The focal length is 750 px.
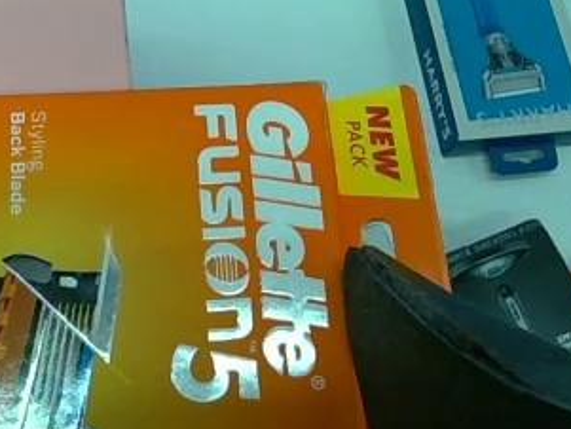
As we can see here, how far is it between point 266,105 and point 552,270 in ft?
1.35

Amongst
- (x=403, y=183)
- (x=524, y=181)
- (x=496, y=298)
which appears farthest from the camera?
(x=524, y=181)

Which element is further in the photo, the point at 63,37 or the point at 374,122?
the point at 63,37

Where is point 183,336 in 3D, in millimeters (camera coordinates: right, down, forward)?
(-20, 23, 144)

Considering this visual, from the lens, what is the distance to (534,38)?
0.60 metres

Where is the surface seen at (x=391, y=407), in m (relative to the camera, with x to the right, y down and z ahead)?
(0.016, 0.030, 0.124)

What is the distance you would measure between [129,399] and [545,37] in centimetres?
54.5

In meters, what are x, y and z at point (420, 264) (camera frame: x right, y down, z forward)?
(0.026, 0.010, 0.155)

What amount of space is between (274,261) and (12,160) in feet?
0.19

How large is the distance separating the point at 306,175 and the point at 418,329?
5.3 centimetres

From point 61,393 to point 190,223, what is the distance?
4.1 centimetres

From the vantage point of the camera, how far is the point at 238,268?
14.9 cm

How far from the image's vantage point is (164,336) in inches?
5.64

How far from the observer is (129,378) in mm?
140

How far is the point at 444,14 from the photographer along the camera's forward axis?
1.958 feet

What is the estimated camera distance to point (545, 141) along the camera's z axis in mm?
593

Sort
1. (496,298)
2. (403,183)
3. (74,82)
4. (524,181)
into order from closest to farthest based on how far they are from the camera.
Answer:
(403,183)
(74,82)
(496,298)
(524,181)

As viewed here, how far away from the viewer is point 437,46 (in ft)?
1.93

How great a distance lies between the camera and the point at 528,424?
8.0cm

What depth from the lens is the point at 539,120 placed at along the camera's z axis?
1.908ft

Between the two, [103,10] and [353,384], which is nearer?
[353,384]

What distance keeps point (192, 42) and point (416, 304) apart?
51.2 centimetres

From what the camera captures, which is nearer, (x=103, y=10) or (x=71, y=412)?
(x=71, y=412)
